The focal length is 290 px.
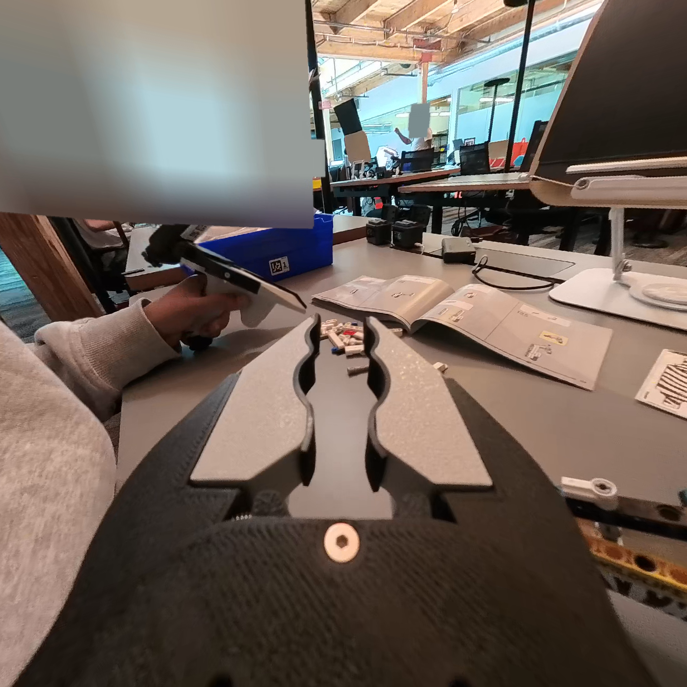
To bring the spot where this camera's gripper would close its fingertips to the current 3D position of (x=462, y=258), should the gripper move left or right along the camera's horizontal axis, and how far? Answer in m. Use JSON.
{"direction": "right", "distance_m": 0.234}

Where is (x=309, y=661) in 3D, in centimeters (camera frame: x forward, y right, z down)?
(3.8, -0.5, 4.2)

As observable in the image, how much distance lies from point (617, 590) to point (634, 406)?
0.177 meters

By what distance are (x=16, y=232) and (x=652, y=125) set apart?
80.16 inches

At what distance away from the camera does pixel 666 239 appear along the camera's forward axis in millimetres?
2696

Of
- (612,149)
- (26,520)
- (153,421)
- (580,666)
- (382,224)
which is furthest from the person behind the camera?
(382,224)

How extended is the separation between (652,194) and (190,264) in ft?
1.546

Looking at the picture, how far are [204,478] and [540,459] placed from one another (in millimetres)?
217

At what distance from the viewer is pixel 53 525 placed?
162 millimetres

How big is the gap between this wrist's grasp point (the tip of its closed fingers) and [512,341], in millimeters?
232

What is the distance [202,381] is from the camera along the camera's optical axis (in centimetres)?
31.5

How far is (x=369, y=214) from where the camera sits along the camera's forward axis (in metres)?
3.206

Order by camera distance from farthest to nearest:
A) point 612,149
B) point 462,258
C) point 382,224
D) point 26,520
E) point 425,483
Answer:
point 382,224 > point 462,258 > point 612,149 > point 26,520 > point 425,483

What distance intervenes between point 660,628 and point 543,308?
0.329 meters

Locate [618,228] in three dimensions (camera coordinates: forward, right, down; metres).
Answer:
(0.353, 0.337, -0.141)

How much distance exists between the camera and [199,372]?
33.3cm

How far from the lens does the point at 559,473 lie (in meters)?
0.185

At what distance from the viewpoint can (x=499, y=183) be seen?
1622mm

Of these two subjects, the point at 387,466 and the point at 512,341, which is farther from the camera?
the point at 512,341

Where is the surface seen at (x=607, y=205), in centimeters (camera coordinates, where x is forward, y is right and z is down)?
(31.1, 28.5, -14.9)

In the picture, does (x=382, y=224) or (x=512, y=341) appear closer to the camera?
(x=512, y=341)

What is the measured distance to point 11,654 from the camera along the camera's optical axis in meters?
0.120

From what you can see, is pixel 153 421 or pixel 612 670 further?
pixel 153 421

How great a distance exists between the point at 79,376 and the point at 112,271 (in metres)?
2.153

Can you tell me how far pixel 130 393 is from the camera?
31.2 cm

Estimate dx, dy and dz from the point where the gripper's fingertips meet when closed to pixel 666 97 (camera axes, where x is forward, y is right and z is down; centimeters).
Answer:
(11.9, 30.4, -21.8)

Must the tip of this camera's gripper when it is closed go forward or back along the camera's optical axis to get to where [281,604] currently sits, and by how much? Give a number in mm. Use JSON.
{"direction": "back", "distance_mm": 110}
